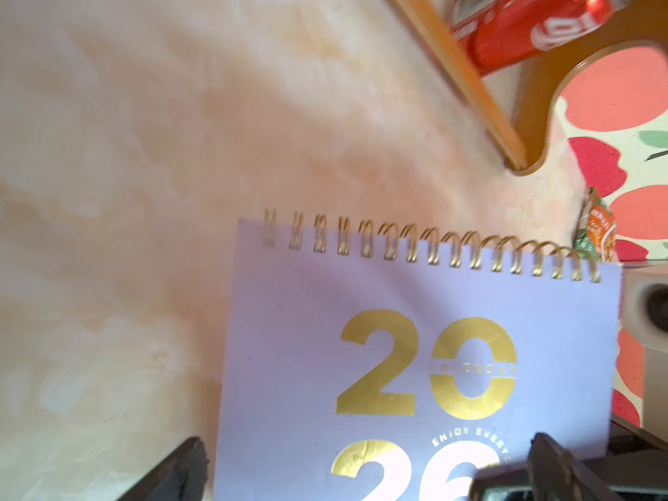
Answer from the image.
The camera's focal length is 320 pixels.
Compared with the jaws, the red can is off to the right.
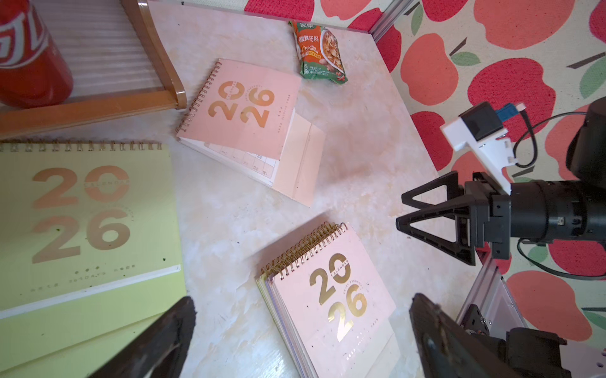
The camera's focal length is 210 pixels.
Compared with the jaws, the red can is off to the left.
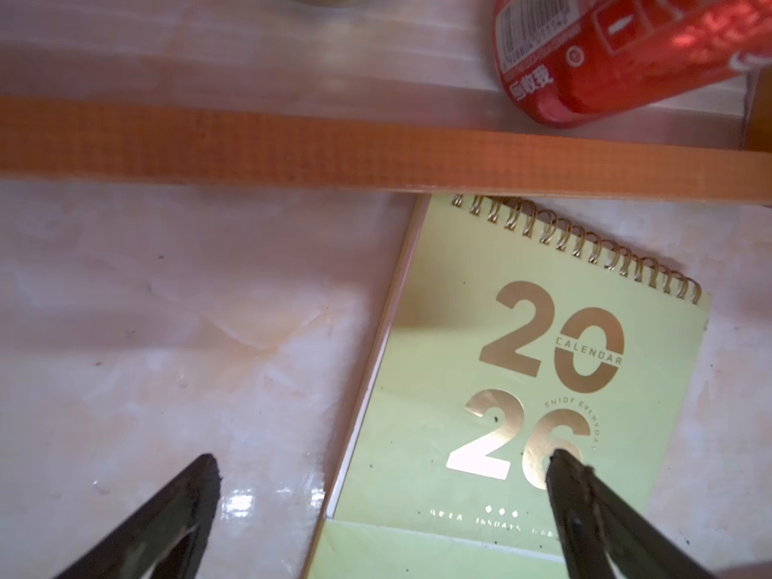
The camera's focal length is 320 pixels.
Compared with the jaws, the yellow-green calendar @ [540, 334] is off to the right.
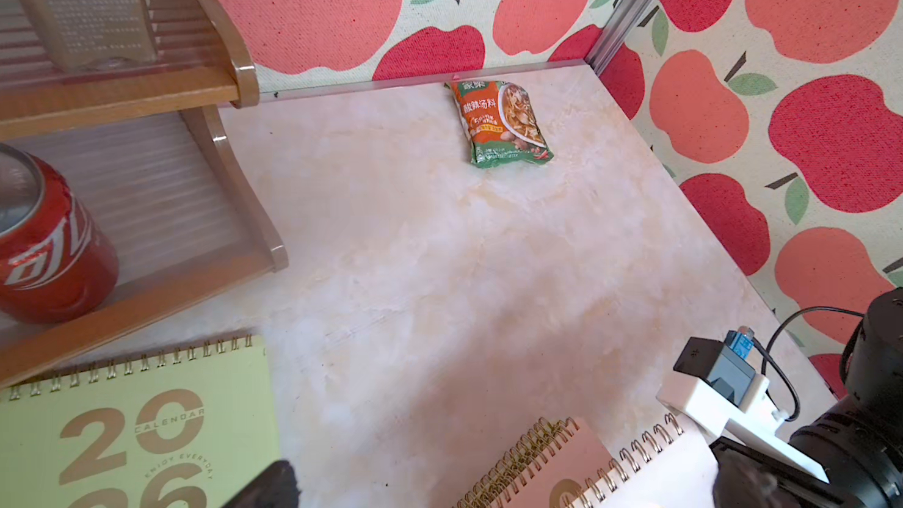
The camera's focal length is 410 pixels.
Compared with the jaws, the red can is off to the left.
